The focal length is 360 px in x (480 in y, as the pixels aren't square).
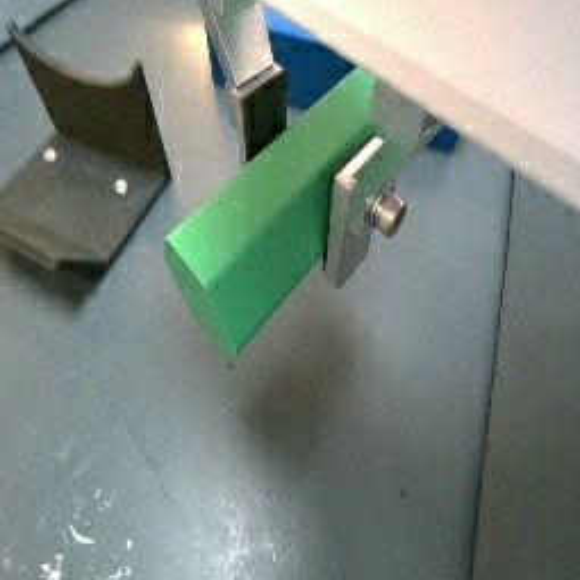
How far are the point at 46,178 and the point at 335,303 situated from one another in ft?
0.80

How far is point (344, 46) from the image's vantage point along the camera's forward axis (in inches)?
2.67

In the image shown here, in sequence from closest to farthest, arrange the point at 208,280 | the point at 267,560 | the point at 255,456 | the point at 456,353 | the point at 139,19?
the point at 208,280 < the point at 267,560 < the point at 255,456 < the point at 456,353 < the point at 139,19

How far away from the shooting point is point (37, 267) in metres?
0.25

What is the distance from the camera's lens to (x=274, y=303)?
12.6cm

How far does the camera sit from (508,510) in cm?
16.0

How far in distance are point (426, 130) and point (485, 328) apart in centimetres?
16.1

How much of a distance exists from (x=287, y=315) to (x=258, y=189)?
0.390ft

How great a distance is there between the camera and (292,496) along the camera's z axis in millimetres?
181

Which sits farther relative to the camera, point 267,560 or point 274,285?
point 267,560

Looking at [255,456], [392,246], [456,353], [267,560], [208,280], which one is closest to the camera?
[208,280]

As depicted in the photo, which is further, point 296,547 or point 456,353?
point 456,353

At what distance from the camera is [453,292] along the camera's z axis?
23.4cm

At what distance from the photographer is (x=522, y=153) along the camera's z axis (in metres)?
0.05

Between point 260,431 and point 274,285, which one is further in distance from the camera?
point 260,431

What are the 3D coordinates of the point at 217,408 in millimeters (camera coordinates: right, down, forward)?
(-42, 51, 202)

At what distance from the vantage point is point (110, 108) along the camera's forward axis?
0.848 ft

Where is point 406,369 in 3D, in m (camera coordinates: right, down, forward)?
(0.068, 0.035, 0.210)

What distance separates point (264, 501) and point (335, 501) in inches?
1.41

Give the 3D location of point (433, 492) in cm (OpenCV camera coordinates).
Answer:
(7.3, 7.7, 18.0)

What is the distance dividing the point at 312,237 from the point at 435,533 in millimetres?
128

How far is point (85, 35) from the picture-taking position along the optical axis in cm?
39.8

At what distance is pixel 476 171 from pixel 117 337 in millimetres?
282
